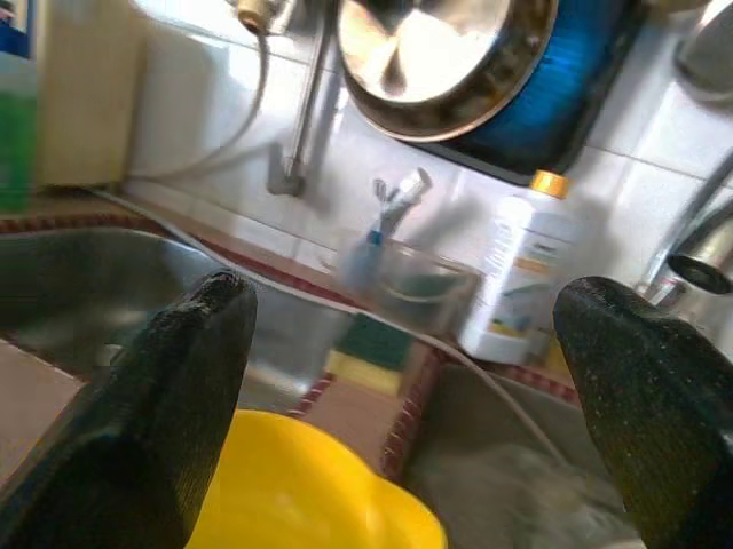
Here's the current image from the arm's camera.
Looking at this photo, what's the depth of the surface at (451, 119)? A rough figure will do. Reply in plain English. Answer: The distance between the lens and the surface at (451, 119) is 53 cm.
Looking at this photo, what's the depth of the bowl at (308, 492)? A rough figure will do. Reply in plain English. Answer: The distance between the lens and the bowl at (308, 492) is 21 cm.
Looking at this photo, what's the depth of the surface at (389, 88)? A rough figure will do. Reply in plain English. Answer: The distance between the lens and the surface at (389, 88) is 54 cm.
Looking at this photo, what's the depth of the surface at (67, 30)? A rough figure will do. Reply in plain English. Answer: The distance between the lens and the surface at (67, 30) is 55 cm.
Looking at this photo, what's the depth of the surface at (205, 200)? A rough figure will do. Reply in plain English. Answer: The distance between the lens and the surface at (205, 200) is 71 cm.
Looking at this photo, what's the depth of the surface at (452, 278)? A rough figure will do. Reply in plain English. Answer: The distance between the lens and the surface at (452, 278) is 52 cm.
